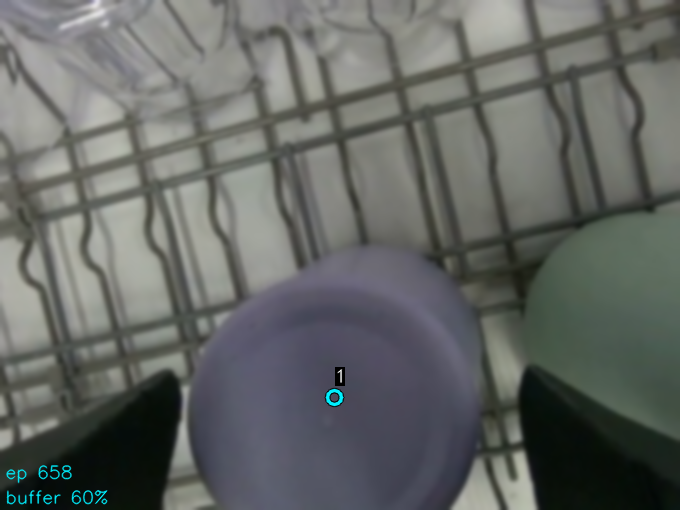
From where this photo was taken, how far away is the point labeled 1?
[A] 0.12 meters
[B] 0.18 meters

[A] 0.12 meters

